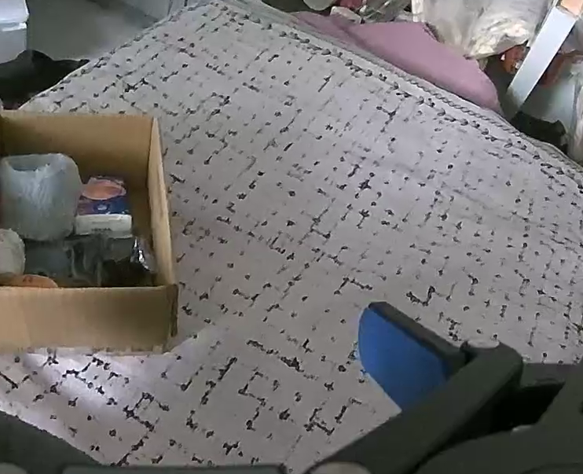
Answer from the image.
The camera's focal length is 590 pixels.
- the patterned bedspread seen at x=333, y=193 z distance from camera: 25 inches
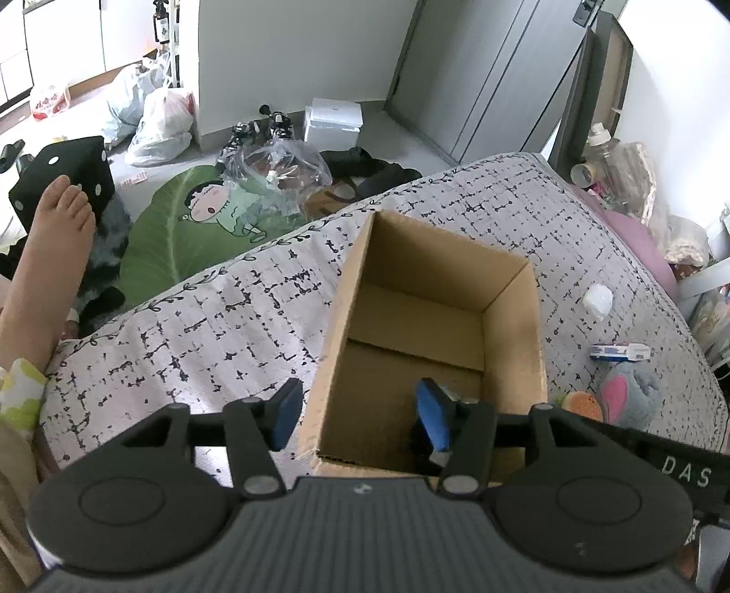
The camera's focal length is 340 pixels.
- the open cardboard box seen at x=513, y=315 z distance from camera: 11 inches
